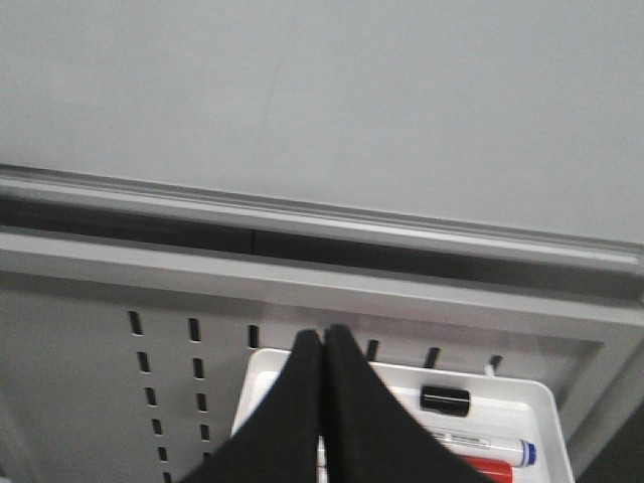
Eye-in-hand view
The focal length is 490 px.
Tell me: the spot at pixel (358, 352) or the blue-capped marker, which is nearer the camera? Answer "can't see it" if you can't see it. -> The spot at pixel (358, 352)
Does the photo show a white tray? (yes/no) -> Yes
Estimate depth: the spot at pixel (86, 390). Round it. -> Approximately 40 centimeters
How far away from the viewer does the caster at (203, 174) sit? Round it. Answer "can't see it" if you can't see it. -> can't see it
